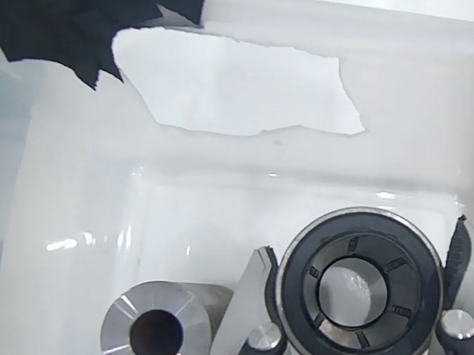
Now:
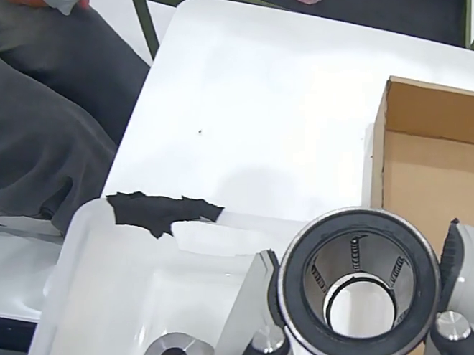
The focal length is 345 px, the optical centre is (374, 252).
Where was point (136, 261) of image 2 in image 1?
[103, 151]
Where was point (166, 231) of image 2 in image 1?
[106, 66]
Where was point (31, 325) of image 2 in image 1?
hidden
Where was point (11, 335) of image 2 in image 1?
hidden
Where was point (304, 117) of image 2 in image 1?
out of view
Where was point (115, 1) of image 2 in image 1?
out of view
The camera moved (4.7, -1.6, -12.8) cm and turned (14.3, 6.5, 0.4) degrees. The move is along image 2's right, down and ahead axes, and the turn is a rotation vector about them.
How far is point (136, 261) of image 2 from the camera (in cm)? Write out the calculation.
In image 1: (103, 151)
Lens distortion: too large to triangulate
Depth ≈ 28.2 cm
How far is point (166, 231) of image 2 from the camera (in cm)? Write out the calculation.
In image 1: (106, 66)
Lens distortion: too large to triangulate
Depth ≈ 22.5 cm
